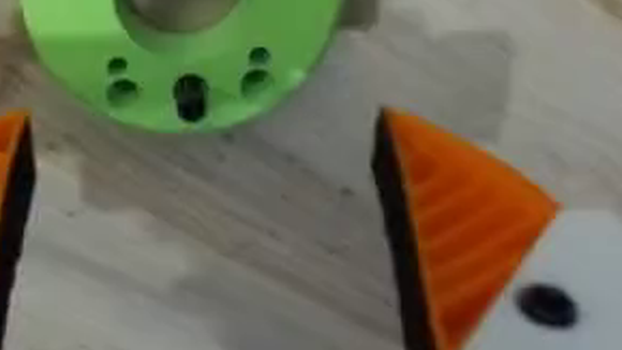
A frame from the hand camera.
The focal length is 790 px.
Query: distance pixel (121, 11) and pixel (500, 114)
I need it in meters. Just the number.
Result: 0.128
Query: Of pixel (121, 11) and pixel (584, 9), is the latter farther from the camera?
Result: yes
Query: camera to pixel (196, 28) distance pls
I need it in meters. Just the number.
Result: 0.227
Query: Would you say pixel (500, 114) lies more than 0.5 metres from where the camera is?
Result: no
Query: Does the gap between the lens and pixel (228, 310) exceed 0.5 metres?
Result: no
